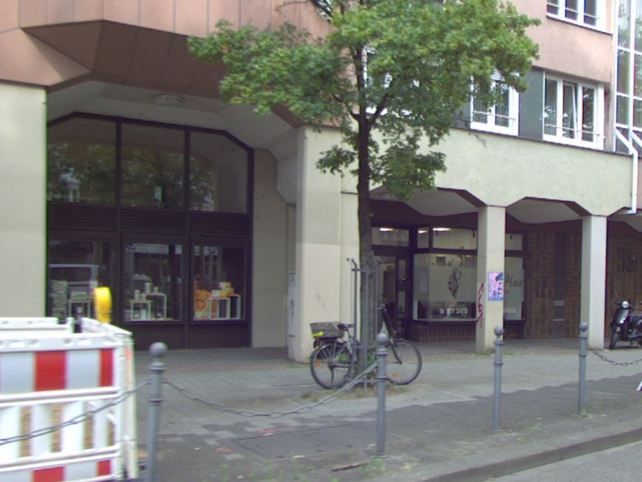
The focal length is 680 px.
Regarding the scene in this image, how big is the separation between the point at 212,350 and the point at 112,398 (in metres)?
5.23

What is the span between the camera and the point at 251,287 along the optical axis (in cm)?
1475

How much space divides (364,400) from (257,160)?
7.68 m

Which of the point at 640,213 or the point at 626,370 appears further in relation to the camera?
the point at 640,213

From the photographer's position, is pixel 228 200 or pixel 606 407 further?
pixel 228 200

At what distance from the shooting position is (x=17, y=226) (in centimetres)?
1039

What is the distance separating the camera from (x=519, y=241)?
18.3 m

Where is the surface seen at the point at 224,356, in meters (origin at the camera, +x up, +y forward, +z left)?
(-2.05, 12.61, 1.78)

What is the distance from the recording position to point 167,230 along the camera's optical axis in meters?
14.2

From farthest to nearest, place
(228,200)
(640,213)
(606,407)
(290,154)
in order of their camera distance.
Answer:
(640,213), (228,200), (290,154), (606,407)

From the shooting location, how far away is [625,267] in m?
19.4

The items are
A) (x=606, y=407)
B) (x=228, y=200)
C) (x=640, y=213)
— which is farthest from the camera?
(x=640, y=213)

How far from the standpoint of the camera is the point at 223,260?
55.6 feet

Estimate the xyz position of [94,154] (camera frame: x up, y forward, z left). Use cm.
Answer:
(214, 1848, 590)

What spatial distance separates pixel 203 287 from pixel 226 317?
0.87 metres

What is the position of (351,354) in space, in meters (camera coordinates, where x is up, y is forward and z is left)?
(-1.55, 9.59, -0.44)

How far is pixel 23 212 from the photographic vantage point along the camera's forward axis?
10423 millimetres

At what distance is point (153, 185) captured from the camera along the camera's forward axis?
21.6m

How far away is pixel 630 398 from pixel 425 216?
8476 mm

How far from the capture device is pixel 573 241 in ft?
61.1

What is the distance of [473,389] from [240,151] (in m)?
9.19

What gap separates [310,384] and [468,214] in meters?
8.84
